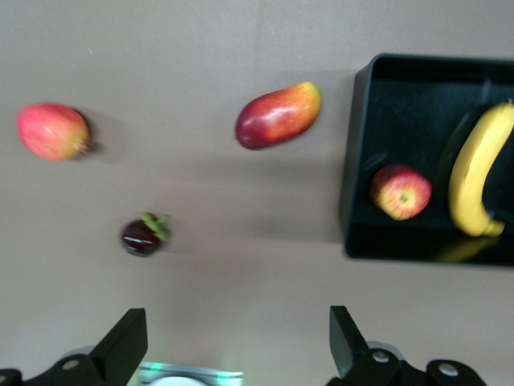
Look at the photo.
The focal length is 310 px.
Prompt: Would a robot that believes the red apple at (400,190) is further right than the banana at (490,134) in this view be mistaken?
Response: yes

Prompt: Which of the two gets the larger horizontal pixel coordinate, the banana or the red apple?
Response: the banana

